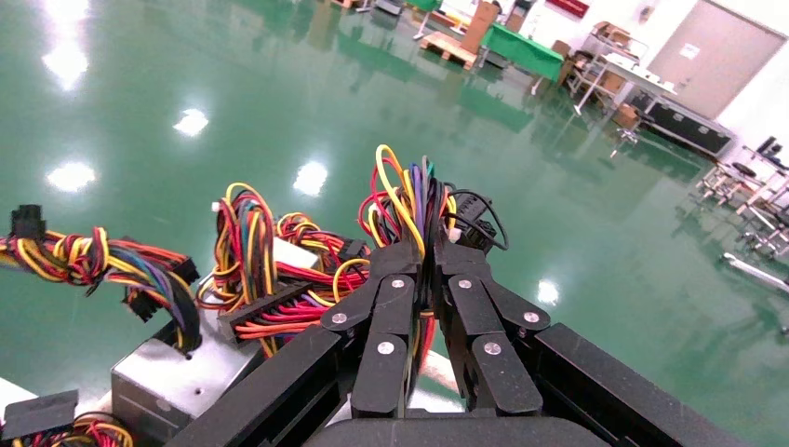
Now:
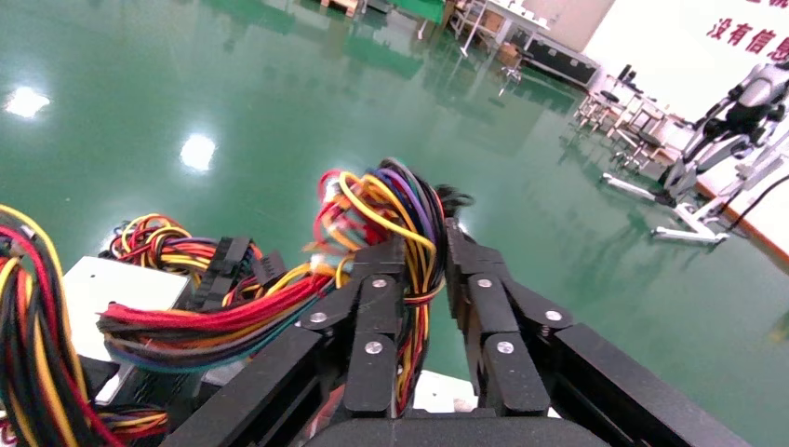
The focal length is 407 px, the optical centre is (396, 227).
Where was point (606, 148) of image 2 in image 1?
[733, 226]
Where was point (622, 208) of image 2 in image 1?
[747, 295]
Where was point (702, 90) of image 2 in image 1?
out of view
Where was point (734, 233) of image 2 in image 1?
out of view
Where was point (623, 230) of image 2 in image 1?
[746, 321]
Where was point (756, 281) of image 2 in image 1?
out of view
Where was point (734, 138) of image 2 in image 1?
out of view
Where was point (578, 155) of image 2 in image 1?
[697, 229]
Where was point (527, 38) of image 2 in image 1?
[649, 101]
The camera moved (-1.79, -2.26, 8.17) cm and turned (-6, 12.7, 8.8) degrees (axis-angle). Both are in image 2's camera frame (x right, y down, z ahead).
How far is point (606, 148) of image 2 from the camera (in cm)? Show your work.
Match in image 1: (733, 226)
Lens distortion: small
Corrected for the turn = (733, 226) rotated by (6, -12.7, -8.8) degrees = (599, 147)
Shift in x = 599 - 606 = -7 px, too small to triangulate
Depth by eye ~ 509.3 cm
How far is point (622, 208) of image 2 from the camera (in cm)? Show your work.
Match in image 1: (747, 295)
Lens distortion: small
Corrected for the turn = (747, 295) rotated by (6, -12.7, -8.8) degrees = (614, 205)
Shift in x = 614 - 622 = -8 px, too small to triangulate
Depth by eye ~ 382.6 cm
